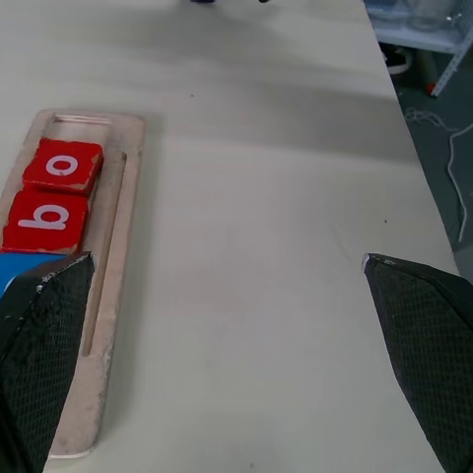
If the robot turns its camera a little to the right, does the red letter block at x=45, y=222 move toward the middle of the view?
No.
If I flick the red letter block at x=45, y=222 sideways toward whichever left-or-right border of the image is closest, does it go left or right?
Left.
